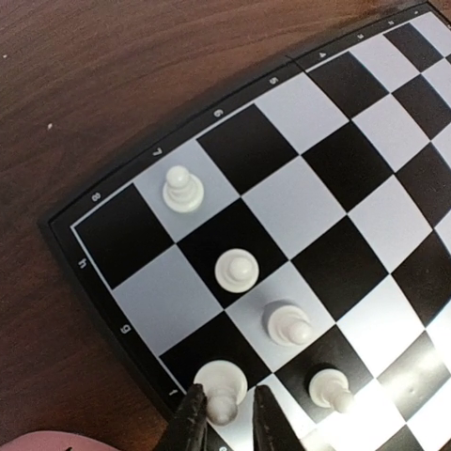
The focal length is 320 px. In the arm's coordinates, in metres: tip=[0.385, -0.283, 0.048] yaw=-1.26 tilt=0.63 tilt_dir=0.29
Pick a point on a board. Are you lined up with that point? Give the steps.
Board: pixel (360, 164)
Where the gripper would land if it went straight down: (231, 398)
Gap right in the picture ≈ 0.057 m
Gap up in the picture ≈ 0.090 m
Picture right, in the arm's axes = (cos(yaw), sin(yaw)) = (cos(-1.26), sin(-1.26)) = (0.306, -0.952)
Picture up, in the arm's axes = (-sin(yaw), cos(yaw)) = (0.952, 0.306)
Move = gap right × picture right + gap up × picture up = 0.057 × (0.306, -0.952) + 0.090 × (0.952, 0.306) = (0.103, -0.027) m
Goal = tip + move = (0.385, -0.283) + (0.103, -0.027) = (0.488, -0.310) m
Length of the move = √(0.103² + (-0.027)²) = 0.106 m
Lined up (within 0.02 m)? 0.106 ≥ 0.02, so no
